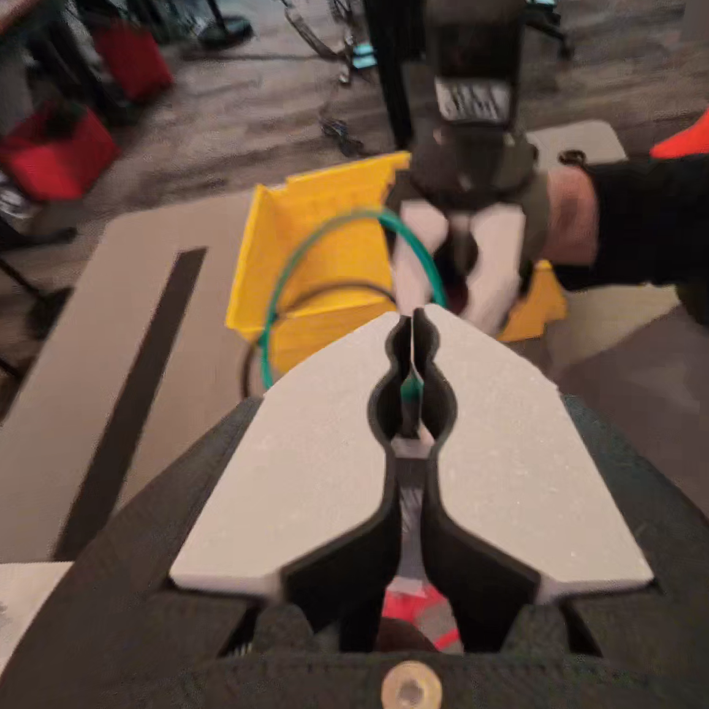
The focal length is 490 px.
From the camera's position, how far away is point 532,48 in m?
2.281

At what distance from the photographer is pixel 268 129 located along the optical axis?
99.14 inches

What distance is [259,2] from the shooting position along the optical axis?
378.0 cm

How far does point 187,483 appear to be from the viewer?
8.0 cm

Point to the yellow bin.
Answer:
(317, 261)

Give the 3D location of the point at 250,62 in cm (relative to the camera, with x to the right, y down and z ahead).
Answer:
(-60.0, -180.0, 312.7)

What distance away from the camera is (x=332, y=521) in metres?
0.071

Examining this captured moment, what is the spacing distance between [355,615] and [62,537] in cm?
30.0

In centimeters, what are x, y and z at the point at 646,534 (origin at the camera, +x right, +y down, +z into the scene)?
(4.1, 2.5, 6.4)

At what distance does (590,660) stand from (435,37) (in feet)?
0.827

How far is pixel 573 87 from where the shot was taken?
2.002 m

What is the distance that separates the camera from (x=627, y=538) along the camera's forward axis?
0.064 metres

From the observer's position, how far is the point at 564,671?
0.048 metres

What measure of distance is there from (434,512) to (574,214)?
1.030ft
